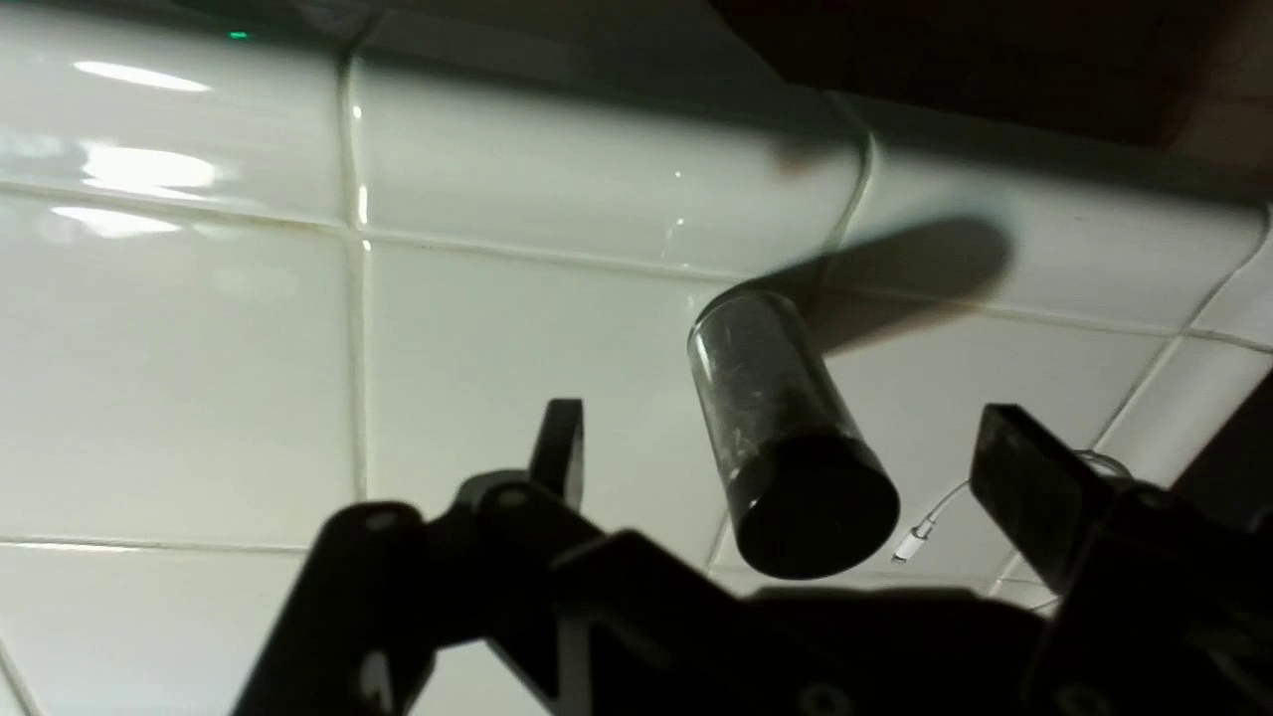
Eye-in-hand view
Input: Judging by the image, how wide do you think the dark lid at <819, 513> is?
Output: Just about 0.043 metres.
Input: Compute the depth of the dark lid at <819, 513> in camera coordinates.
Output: The depth is 0.193 metres.
